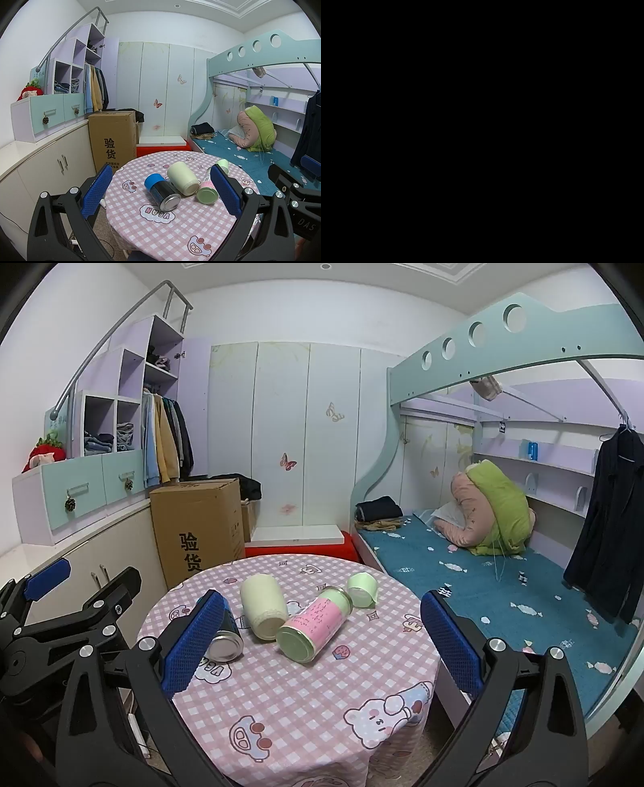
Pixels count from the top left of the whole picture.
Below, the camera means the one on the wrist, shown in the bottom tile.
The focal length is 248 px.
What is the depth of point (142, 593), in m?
0.954
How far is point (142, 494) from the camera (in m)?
1.142
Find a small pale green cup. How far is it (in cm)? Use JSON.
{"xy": [363, 589], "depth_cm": 45.0}
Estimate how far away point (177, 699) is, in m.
0.227
